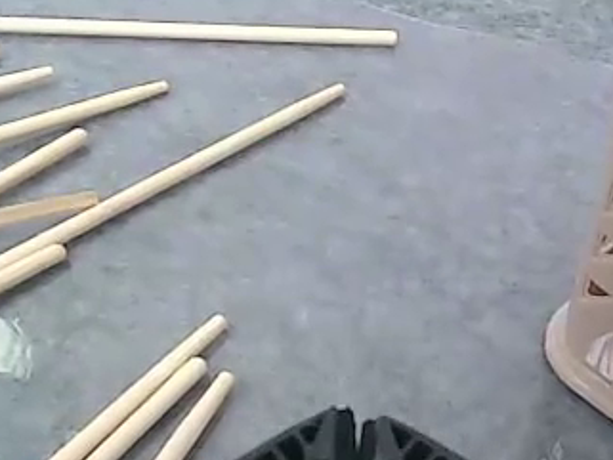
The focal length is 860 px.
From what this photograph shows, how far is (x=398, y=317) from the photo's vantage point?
237mm

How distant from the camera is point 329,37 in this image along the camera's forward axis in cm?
31.8

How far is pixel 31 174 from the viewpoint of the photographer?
0.900 ft

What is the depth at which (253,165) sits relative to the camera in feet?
0.911

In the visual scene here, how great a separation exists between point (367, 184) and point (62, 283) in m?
0.093

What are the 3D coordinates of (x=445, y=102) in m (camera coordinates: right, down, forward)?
(0.048, -0.044, 0.296)

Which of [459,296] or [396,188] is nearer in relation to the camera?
[459,296]

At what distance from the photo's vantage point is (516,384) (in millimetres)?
221

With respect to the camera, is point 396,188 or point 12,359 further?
point 396,188

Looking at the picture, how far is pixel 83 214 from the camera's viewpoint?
264mm

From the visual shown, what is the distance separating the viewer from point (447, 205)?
0.264 meters

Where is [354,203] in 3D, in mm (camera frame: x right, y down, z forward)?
(15, -8, 266)

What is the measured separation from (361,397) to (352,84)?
125 millimetres

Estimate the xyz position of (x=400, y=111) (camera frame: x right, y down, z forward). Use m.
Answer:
(0.032, -0.040, 0.293)

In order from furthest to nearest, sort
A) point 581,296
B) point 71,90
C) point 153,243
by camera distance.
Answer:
point 71,90, point 153,243, point 581,296

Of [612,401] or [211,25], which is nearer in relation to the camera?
[612,401]

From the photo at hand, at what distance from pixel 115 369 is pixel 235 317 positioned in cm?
3.3

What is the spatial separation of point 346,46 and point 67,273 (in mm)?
131

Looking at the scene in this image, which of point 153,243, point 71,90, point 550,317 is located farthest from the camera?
point 71,90

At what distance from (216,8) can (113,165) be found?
87 millimetres

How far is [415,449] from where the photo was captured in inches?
4.48

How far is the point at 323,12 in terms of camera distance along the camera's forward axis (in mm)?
331

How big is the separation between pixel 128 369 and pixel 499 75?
16.5 cm
